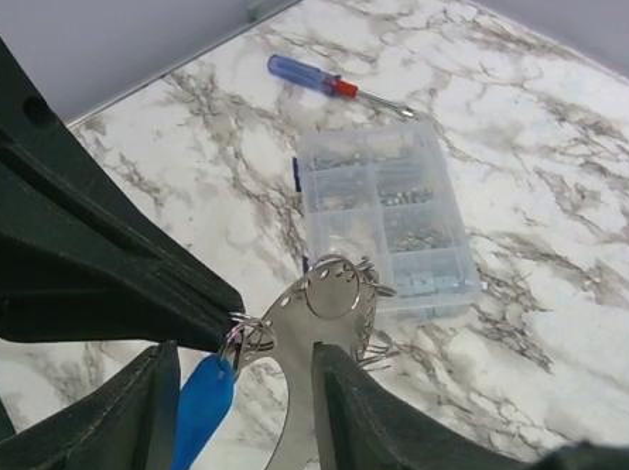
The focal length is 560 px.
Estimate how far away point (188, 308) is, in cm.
15.7
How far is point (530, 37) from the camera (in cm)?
65.3
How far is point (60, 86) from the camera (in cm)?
68.5
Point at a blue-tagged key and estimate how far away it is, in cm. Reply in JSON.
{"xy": [207, 395], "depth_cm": 15.9}
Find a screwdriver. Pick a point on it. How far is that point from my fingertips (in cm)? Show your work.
Where the fingertips would meet: at (244, 359), depth ≈ 14.9 cm
Screwdriver: at (294, 71), depth ≈ 65.0 cm
Forward = object depth − fingertip depth = 65.0 − 14.9 = 50.1 cm
Right of the fingertips ≈ 4.0 cm
Down from the fingertips ≈ -27.3 cm
Total distance = √(forward² + right² + down²) = √(50.1² + 4.0² + (-27.3)²) = 57.2 cm
